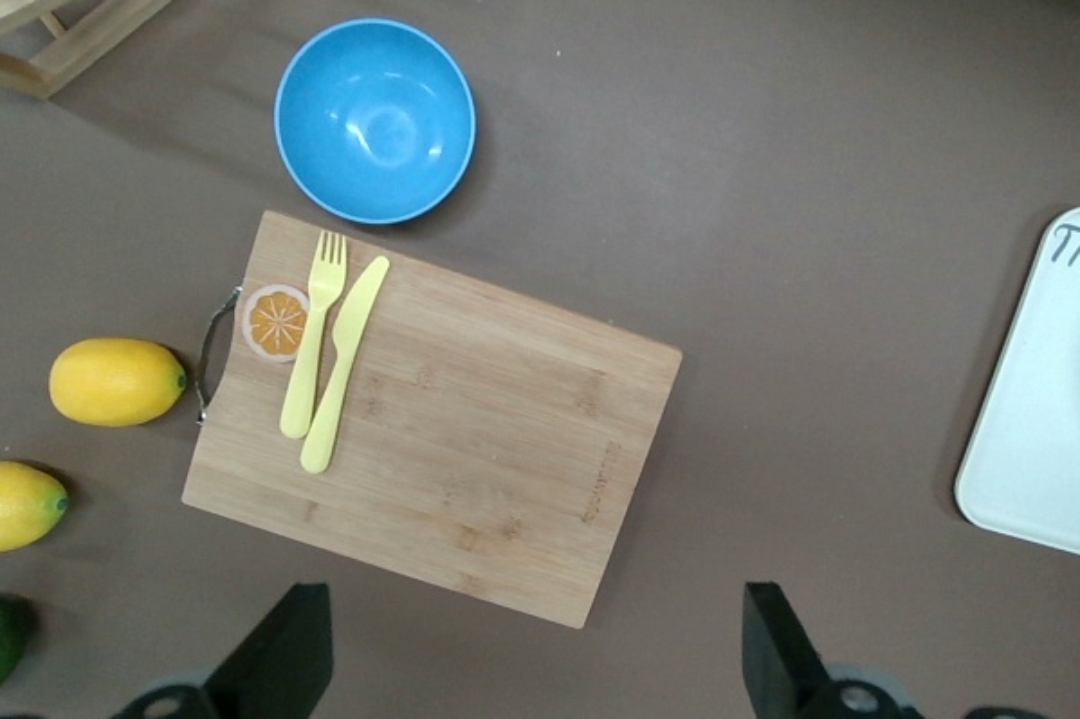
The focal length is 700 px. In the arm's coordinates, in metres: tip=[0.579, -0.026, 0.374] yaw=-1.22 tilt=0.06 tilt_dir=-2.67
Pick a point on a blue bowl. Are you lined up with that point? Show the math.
Blue bowl: at (374, 119)
Spot straight below the gripper: (565, 342)
Offset right in the image ≈ -0.137 m
Offset up in the image ≈ 0.168 m
Image right, in the arm's axes = (cos(yaw), sin(yaw)) = (cos(-1.22), sin(-1.22)) = (0.344, -0.939)
Image up, in the arm's axes = (-sin(yaw), cos(yaw)) = (0.939, 0.344)
Move = offset right · image right + offset up · image up = -0.137 · (0.344, -0.939) + 0.168 · (0.939, 0.344) = (0.111, 0.186) m
Goal = tip + move = (0.579, -0.026) + (0.111, 0.186) = (0.690, 0.160) m
Length of the move = √(0.111² + 0.186²) = 0.217 m
Lined up (within 0.02 m)? 0.217 ≥ 0.02, so no
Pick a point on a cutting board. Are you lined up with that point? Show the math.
Cutting board: at (502, 411)
Spot straight below the gripper: (565, 342)
Offset right in the image ≈ -0.051 m
Offset up in the image ≈ -0.052 m
Image right, in the arm's axes = (cos(yaw), sin(yaw)) = (cos(-1.22), sin(-1.22)) = (0.344, -0.939)
Image up, in the arm's axes = (-sin(yaw), cos(yaw)) = (0.939, 0.344)
Move = offset right · image right + offset up · image up = -0.051 · (0.344, -0.939) + (-0.052) · (0.939, 0.344) = (-0.066, 0.030) m
Goal = tip + move = (0.579, -0.026) + (-0.066, 0.030) = (0.513, 0.004) m
Length of the move = √((-0.066)² + 0.030²) = 0.072 m
Lined up (within 0.02 m)? 0.072 ≥ 0.02, so no
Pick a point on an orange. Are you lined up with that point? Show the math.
Orange: at (274, 316)
Spot straight below the gripper: (565, 342)
Offset right in the image ≈ -0.217 m
Offset up in the image ≈ 0.026 m
Image right, in the arm's axes = (cos(yaw), sin(yaw)) = (cos(-1.22), sin(-1.22)) = (0.344, -0.939)
Image up, in the arm's axes = (-sin(yaw), cos(yaw)) = (0.939, 0.344)
Move = offset right · image right + offset up · image up = -0.217 · (0.344, -0.939) + 0.026 · (0.939, 0.344) = (-0.050, 0.213) m
Goal = tip + move = (0.579, -0.026) + (-0.050, 0.213) = (0.529, 0.187) m
Length of the move = √((-0.050)² + 0.213²) = 0.219 m
Lined up (within 0.02 m)? 0.219 ≥ 0.02, so no
